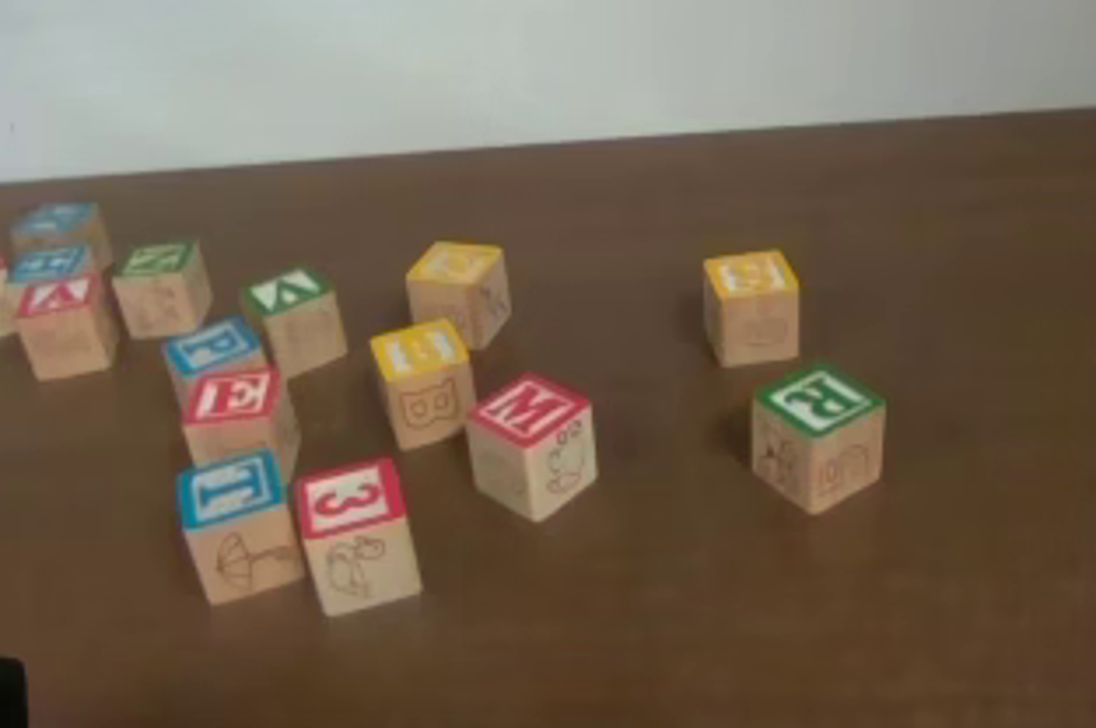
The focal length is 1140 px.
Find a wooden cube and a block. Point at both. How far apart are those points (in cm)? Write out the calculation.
Wooden cube: pixel (821, 414), depth ≈ 34.7 cm
Block: pixel (355, 523), depth ≈ 32.8 cm
Difference across the image ≈ 14.2 cm
Depth difference = 34.7 - 32.8 = 1.9 cm
Distance = √(difference across the image² + depth difference²) = √(14.2² + 1.9²) = 14.3 cm
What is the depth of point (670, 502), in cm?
36.5
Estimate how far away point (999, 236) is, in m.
0.496
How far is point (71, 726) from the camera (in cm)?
30.8
